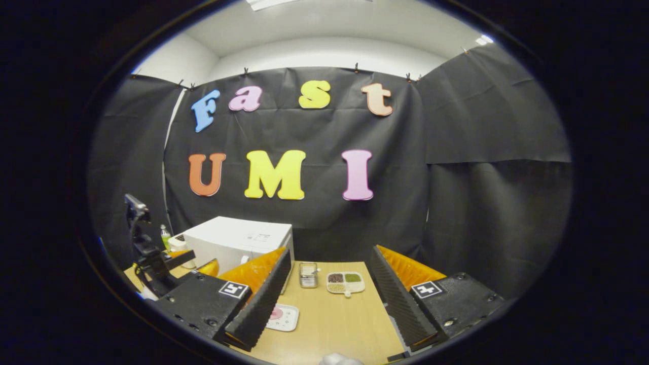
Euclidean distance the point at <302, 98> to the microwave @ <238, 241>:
970 mm
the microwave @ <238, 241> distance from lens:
504 mm
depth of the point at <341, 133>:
902 mm
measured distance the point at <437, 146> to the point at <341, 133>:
592 mm
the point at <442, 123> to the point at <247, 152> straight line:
1189 mm
